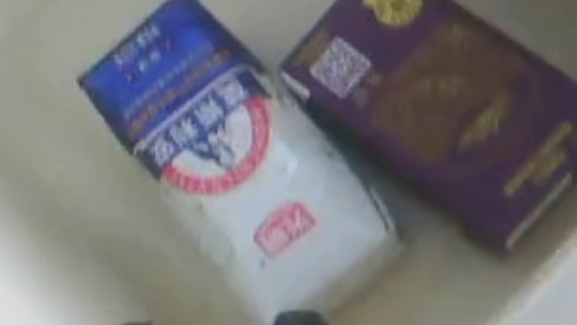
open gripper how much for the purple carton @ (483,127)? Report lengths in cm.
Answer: 5.1 centimetres
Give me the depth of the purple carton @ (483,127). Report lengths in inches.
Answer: 10.6 inches
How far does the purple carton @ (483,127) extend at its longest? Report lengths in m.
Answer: 0.089 metres
